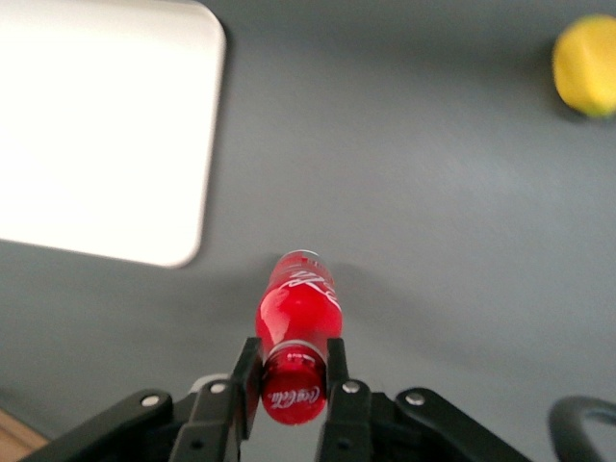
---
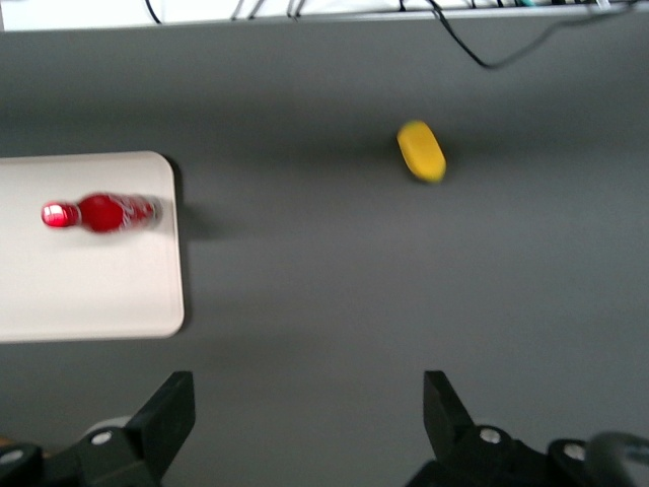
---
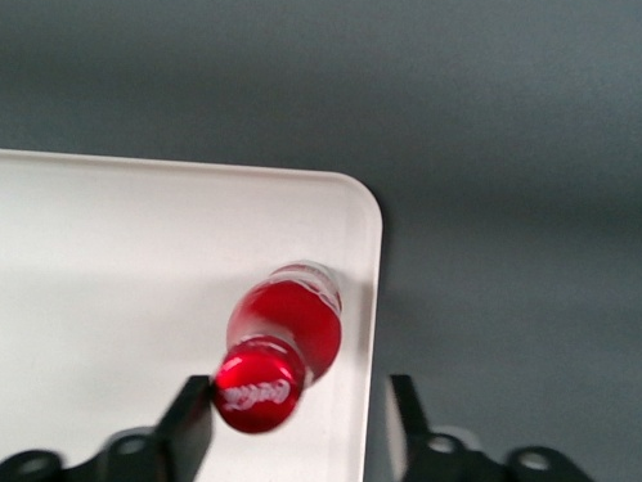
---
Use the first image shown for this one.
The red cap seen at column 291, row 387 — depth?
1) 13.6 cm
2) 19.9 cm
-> 1
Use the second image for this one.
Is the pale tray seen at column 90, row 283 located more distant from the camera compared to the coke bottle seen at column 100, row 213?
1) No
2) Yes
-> 2
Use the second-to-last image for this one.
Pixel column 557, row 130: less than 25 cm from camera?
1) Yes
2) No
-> 2
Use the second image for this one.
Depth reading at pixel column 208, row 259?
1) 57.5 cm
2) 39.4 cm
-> 1
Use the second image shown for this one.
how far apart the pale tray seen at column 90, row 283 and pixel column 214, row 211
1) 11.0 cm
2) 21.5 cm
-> 2
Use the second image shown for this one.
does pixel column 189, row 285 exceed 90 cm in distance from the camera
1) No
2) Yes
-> 1
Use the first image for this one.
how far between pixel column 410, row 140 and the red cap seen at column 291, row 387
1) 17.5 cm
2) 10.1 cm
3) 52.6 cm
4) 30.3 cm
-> 4
